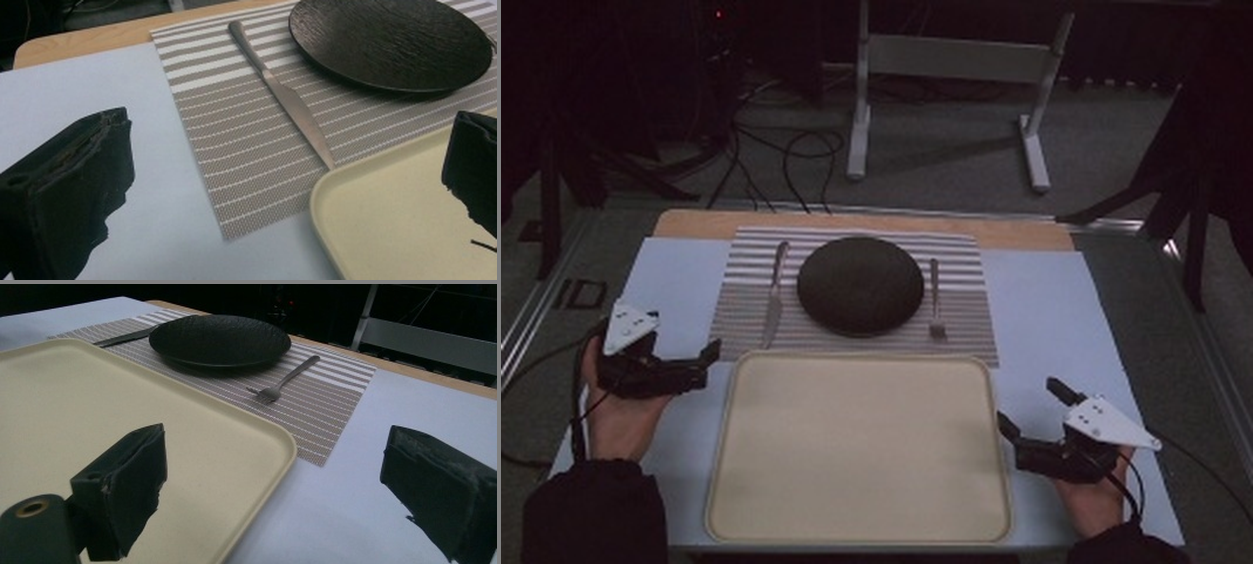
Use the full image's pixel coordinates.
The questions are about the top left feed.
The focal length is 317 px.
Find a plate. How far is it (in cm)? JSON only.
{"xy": [390, 36], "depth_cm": 35.5}
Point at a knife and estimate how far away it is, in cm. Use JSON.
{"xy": [280, 90], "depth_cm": 29.5}
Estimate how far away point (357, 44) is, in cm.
34.3
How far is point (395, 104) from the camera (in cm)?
28.9
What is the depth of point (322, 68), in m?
0.314
